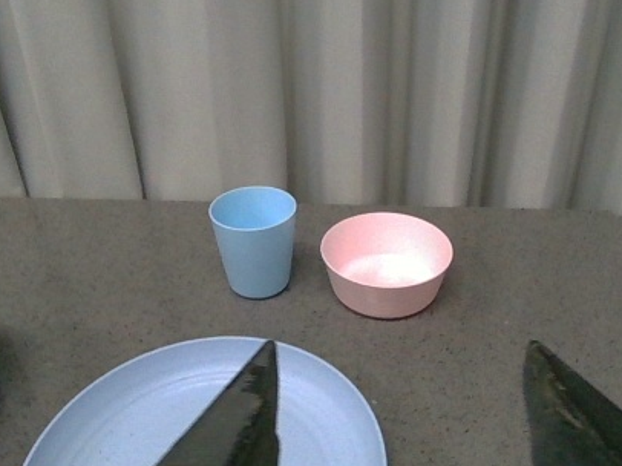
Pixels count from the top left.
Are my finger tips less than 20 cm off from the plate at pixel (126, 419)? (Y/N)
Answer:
N
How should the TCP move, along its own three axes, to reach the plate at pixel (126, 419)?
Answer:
15.9 cm to the left, 26.8 cm down, 22.4 cm forward
